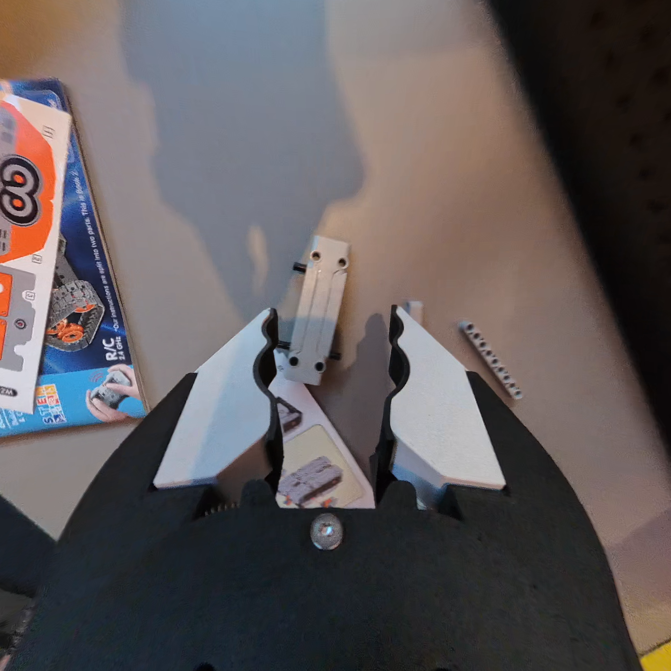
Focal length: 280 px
**Question:** i need the depth for the spot at (447, 506)
Answer in centimetres. Leave out the unit.
**Answer:** 6.1

**Question:** Distance of the spot at (427, 617) from the lens (centimetres)? Leave out the unit.
**Answer:** 4.1

**Question:** does the spot at (525, 404) sit closer to the lens than the spot at (199, 426) does
Return a boolean.
**Answer:** false

**Question:** Camera distance of the spot at (668, 1) (centimetres)? Leave out the unit.
**Answer:** 14.7

**Question:** Is the spot at (315, 482) set back farther from the camera than the spot at (473, 181)? Return a boolean.
**Answer:** true

